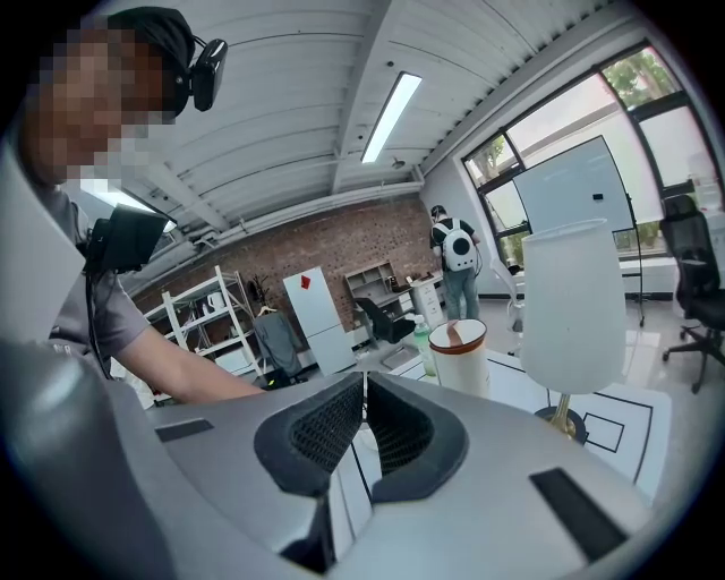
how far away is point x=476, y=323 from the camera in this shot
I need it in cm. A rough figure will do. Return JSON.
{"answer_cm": 35}
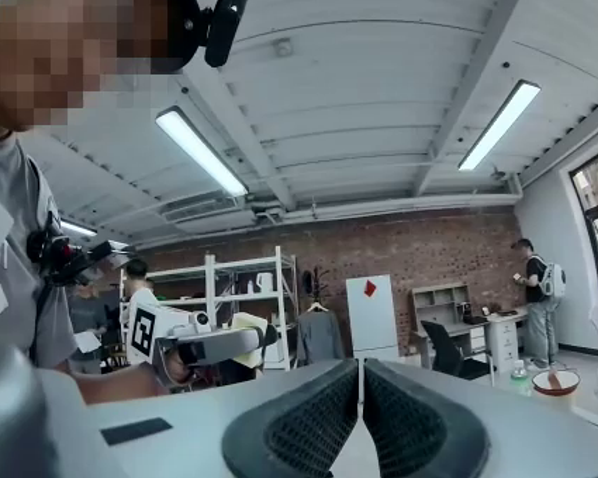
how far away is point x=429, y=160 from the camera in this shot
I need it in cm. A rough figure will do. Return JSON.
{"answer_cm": 209}
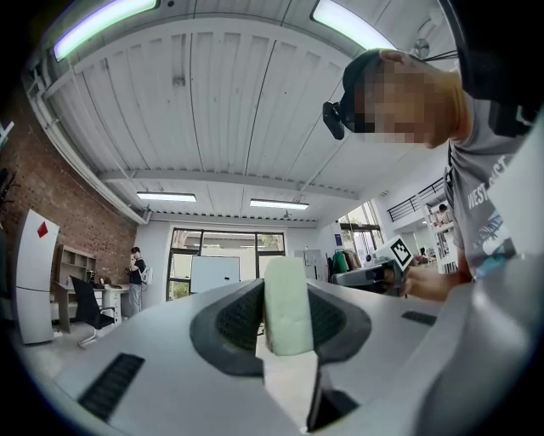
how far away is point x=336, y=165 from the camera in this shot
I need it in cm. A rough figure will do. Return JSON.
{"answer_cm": 204}
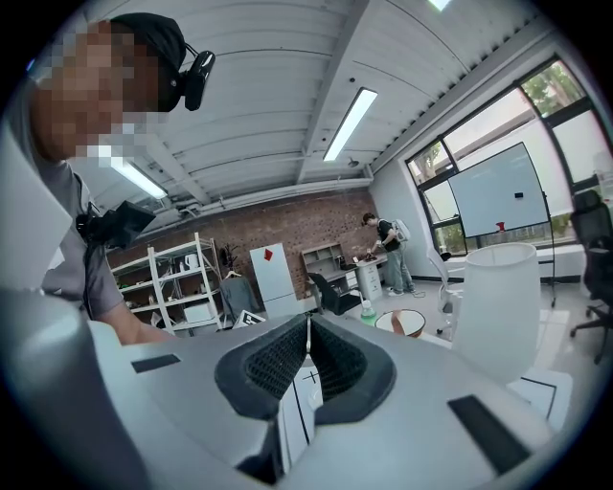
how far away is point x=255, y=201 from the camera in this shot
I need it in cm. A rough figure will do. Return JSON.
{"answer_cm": 266}
